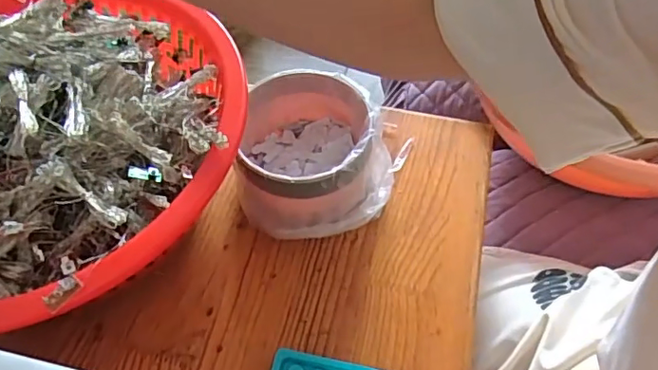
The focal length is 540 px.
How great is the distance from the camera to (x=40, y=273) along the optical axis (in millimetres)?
344

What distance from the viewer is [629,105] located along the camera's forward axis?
26.0 cm

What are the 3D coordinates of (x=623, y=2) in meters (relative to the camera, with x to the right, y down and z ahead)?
(0.118, -0.074, 0.218)

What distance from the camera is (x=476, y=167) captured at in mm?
502

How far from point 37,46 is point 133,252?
0.173m

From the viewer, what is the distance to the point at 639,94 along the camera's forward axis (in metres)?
0.250

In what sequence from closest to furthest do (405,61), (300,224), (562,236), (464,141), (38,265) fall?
(405,61), (38,265), (300,224), (464,141), (562,236)

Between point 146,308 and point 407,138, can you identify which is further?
point 407,138

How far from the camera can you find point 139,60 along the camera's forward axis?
0.425m

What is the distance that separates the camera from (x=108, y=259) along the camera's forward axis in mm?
328

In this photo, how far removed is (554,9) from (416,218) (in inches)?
10.35

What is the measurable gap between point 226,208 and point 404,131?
18.4 cm

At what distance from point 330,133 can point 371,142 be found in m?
0.072

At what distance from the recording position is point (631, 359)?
0.937ft

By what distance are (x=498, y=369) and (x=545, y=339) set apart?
0.044 metres

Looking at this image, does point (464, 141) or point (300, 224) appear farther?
point (464, 141)

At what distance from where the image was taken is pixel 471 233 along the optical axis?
0.464 m

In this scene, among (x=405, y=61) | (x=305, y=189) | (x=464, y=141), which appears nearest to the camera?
(x=405, y=61)

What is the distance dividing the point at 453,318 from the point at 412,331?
3.3 cm

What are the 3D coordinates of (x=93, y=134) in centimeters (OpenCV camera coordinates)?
(-16.4, -3.5, 36.9)

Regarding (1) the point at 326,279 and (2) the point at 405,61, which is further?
(1) the point at 326,279

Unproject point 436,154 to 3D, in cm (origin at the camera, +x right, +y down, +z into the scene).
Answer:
(10.0, -3.0, 51.2)

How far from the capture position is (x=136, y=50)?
1.381 feet
